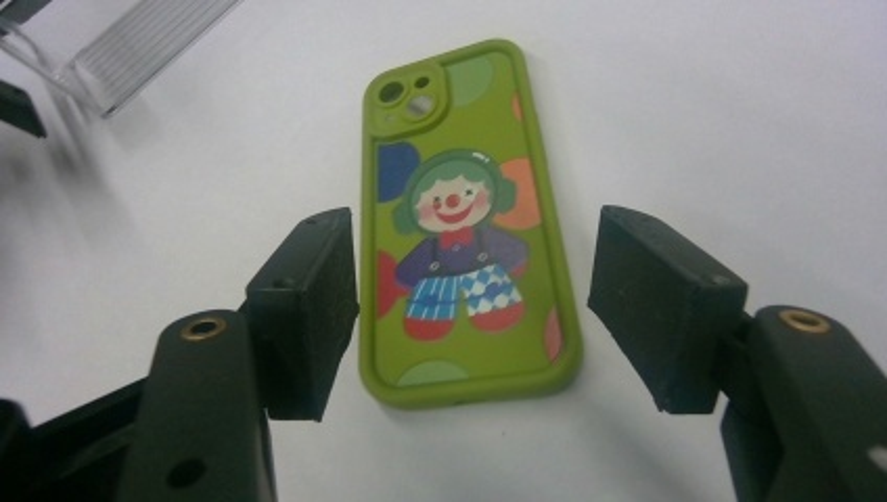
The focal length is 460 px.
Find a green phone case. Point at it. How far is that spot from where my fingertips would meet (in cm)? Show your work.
Where the fingertips would meet: pixel (478, 277), depth: about 11.2 cm
Green phone case: pixel (467, 224), depth: about 17.0 cm
Forward = object depth - fingertip depth = 17.0 - 11.2 = 5.8 cm
Right of the fingertips: about 0.0 cm
Down from the fingertips: about -1.6 cm
Distance = sqrt(forward^2 + right^2 + down^2) = sqrt(5.8^2 + 0.0^2 + (-1.6)^2) = 6.0 cm
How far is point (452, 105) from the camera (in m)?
0.196
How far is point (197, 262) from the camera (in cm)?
21.9
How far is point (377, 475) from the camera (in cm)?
15.2
